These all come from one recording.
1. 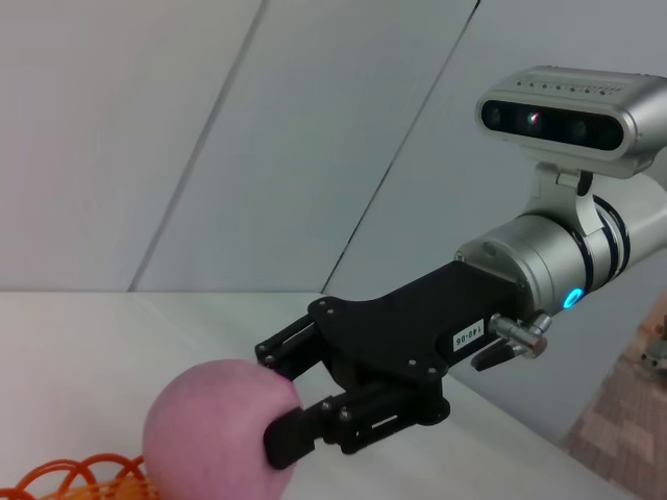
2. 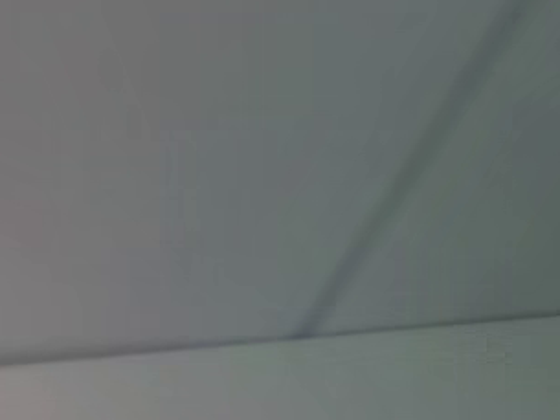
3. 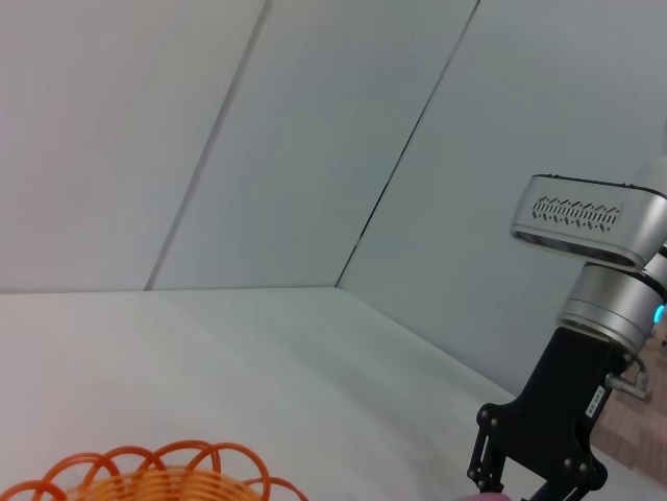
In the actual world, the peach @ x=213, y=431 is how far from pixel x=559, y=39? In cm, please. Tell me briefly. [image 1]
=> Close to 70.4 cm.
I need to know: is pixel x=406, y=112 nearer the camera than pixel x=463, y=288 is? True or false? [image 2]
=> true
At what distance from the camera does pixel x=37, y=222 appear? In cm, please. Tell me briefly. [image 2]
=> It's 43.1 cm away.
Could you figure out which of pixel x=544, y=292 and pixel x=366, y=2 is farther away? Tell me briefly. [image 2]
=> That would be pixel x=544, y=292.
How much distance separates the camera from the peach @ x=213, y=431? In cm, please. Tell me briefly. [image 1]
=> Approximately 22.8 cm.
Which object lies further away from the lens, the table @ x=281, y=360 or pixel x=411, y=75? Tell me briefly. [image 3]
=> Pixel x=411, y=75, I'd say.
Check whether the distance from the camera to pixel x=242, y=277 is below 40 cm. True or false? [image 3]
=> false
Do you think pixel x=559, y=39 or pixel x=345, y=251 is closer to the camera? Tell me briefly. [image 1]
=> Pixel x=559, y=39 is the nearer one.
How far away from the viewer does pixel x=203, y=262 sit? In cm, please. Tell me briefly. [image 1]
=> About 65.0 cm.
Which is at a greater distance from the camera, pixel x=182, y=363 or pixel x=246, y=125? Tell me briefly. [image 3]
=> I'd go with pixel x=246, y=125.
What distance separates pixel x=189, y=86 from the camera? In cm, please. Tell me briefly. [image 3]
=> The camera is 51.3 cm from pixel x=189, y=86.
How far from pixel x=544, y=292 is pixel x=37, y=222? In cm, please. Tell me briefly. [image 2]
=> About 43.7 cm.
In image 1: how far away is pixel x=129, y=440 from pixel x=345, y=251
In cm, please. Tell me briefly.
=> I get 55.1 cm.
